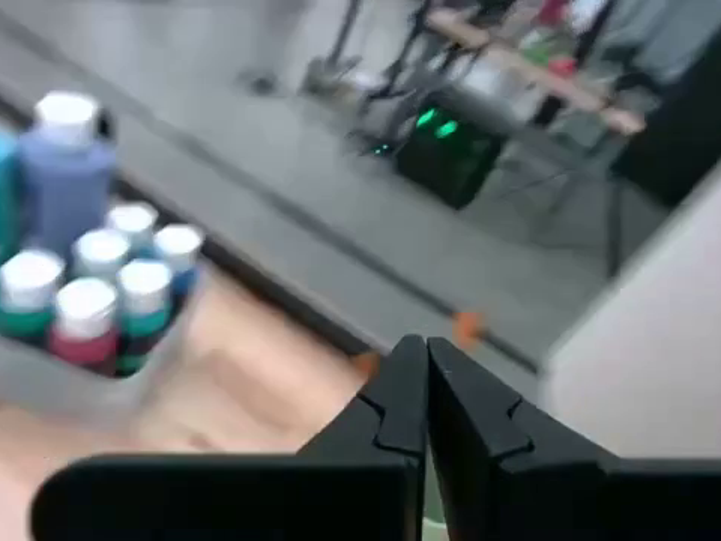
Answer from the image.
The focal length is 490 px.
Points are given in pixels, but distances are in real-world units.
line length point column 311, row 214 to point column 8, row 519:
6.5 ft
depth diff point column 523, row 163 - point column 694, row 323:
11.0 ft
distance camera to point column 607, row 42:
9.5 ft
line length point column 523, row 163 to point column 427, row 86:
4.0 ft
